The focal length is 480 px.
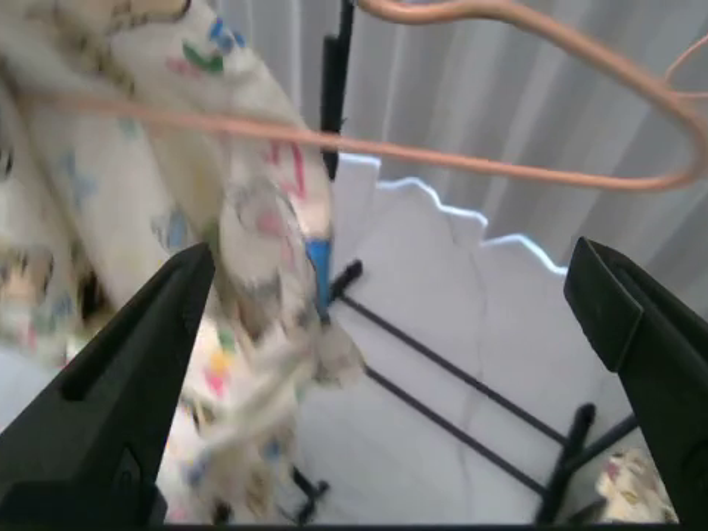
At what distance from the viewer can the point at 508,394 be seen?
1193 millimetres

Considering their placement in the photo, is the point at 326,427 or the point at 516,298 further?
the point at 516,298

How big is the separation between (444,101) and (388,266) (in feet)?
1.639

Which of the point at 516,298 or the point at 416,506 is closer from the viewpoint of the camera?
the point at 416,506

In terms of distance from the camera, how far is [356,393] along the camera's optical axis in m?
1.160

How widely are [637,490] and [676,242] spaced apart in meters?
0.805

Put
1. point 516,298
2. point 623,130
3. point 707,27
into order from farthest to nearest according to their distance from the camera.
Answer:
point 516,298 > point 623,130 > point 707,27

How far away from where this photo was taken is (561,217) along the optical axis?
1.352 m

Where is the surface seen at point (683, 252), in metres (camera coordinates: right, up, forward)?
(0.830, 0.032, 1.182)

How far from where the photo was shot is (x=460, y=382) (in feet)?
3.939

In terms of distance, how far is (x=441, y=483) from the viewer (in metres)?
1.048

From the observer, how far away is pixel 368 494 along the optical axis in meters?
1.022

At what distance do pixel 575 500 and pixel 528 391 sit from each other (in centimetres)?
26.5

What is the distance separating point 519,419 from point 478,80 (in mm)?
872

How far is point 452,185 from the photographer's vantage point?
150.6cm

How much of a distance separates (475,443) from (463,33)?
1.009 metres

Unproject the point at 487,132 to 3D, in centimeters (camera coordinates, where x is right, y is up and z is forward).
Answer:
(37.4, 37.3, 132.5)

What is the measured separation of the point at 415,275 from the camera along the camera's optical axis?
4.623 feet

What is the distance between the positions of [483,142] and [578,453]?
83.7 centimetres

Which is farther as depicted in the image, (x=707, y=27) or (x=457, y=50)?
(x=457, y=50)

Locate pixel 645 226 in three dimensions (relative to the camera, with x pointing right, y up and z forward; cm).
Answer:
(74.9, 10.1, 121.0)

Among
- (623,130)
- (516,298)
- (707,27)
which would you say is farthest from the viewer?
(516,298)

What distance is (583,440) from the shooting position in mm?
1108
